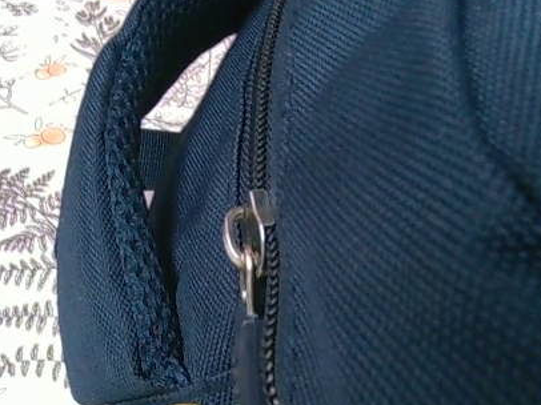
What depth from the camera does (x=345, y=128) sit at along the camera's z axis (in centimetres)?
7.4

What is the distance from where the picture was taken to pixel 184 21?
0.12 m

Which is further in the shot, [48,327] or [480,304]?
[48,327]

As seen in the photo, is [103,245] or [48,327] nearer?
[103,245]

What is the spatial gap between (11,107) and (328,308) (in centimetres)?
25.1

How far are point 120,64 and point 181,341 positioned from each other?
0.06 meters

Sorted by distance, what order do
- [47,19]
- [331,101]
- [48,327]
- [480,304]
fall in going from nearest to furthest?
[480,304] < [331,101] < [48,327] < [47,19]

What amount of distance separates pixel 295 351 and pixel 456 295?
2.6 centimetres

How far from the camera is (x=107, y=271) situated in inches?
3.95

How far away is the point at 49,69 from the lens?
0.29 metres

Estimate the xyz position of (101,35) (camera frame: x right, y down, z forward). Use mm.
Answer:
(-105, -104, 320)

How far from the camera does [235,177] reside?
98 mm

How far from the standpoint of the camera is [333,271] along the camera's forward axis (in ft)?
0.22

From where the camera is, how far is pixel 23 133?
0.25 m

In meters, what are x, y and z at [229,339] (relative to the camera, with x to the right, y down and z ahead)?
(-0.007, 0.024, 0.089)

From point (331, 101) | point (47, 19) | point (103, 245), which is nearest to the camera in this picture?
point (331, 101)

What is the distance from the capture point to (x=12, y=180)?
0.23 metres

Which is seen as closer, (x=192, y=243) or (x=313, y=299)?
(x=313, y=299)

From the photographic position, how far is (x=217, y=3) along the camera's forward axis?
0.407 feet

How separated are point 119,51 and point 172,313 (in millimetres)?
57

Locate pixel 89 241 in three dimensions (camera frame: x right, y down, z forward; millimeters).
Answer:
(-36, 8, 102)

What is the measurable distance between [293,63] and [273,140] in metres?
0.01

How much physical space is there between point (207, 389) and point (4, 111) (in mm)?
227
